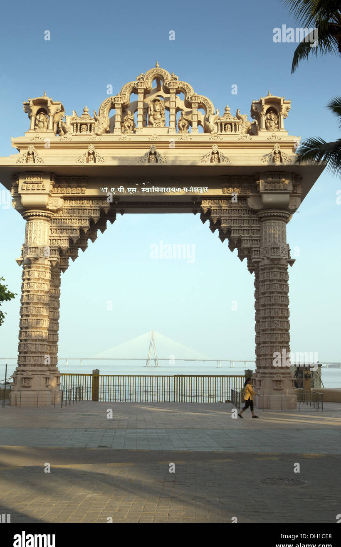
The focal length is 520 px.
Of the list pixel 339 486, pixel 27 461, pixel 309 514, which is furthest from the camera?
pixel 27 461

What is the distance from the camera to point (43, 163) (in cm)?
2133

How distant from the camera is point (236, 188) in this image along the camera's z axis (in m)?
22.2

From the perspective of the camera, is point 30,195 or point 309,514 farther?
point 30,195

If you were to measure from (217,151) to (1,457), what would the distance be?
1507 centimetres

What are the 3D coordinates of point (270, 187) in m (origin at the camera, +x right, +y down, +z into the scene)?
(4.14, -3.59, 21.44)

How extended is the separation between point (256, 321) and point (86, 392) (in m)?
9.73

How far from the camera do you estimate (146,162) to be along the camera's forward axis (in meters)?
21.2

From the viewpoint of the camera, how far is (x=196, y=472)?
883cm

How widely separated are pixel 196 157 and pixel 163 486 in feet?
52.7

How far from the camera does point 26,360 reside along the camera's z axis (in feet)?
68.8

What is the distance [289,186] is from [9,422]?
1398 centimetres

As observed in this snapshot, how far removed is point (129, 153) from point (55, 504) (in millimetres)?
17277

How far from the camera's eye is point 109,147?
22.1 m

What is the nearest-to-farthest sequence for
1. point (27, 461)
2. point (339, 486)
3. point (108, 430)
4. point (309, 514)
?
point (309, 514), point (339, 486), point (27, 461), point (108, 430)

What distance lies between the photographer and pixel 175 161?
21.2m

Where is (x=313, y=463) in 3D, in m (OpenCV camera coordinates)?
(2.71, 3.60, 9.80)

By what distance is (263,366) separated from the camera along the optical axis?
21.0 meters

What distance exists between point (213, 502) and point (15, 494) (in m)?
2.74

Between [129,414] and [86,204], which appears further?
[86,204]

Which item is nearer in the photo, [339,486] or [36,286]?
[339,486]

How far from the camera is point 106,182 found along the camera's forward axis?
73.3ft
